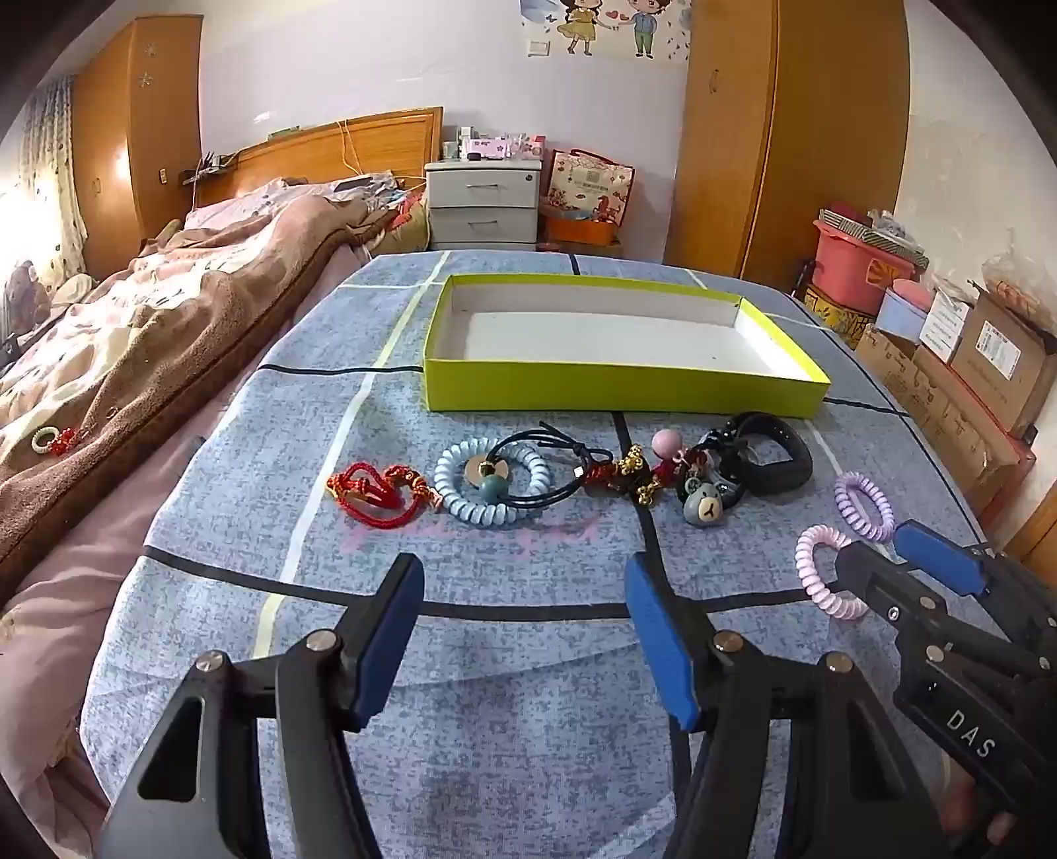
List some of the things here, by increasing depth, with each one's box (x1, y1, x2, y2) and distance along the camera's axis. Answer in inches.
- pink coiled hair tie: [795, 525, 868, 620]; 5.4 in
- red braided bracelet: [326, 462, 441, 529]; 6.7 in
- black wristband: [716, 412, 813, 496]; 7.3 in
- black cord bracelet: [481, 421, 614, 509]; 7.9 in
- yellow-green box: [424, 274, 830, 418]; 11.4 in
- cardboard box: [803, 284, 877, 349]; 32.9 in
- white nightstand: [425, 159, 542, 250]; 47.2 in

